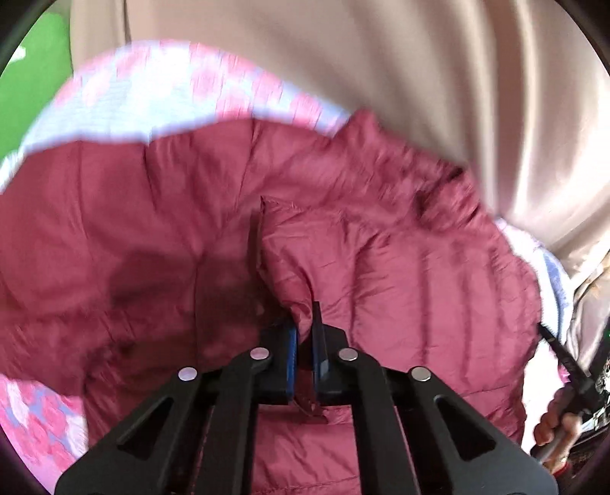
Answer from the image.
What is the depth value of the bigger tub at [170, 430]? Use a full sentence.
I can't see the bigger tub here.
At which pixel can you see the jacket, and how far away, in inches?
[381, 248], 6.6 in
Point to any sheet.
[134, 103]
